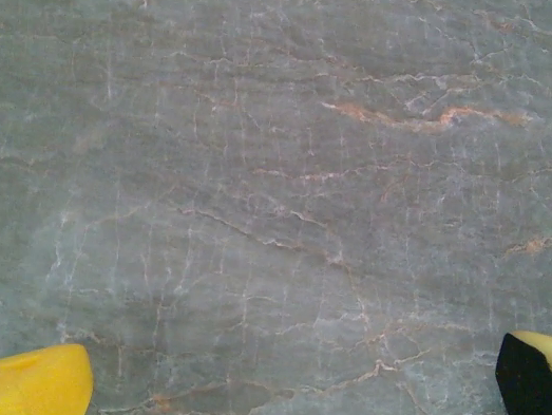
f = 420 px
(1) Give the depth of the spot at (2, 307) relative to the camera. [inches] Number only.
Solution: 7.9
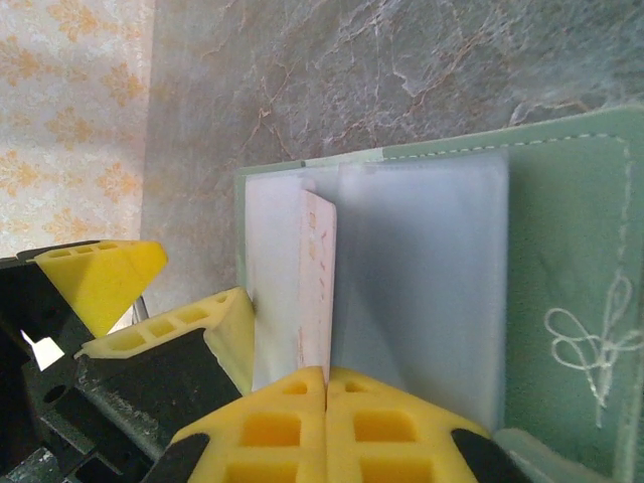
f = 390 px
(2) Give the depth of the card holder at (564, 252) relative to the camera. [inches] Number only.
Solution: 2.6
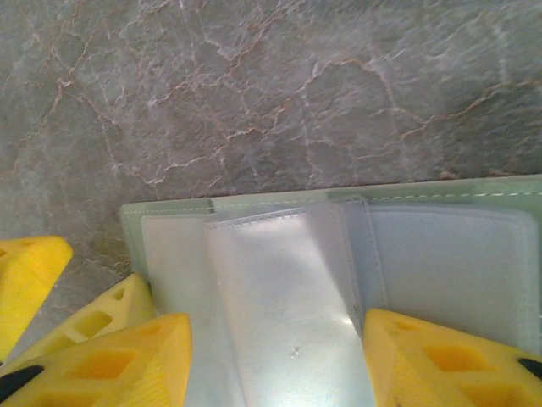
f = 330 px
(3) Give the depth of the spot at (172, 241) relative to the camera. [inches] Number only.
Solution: 5.2
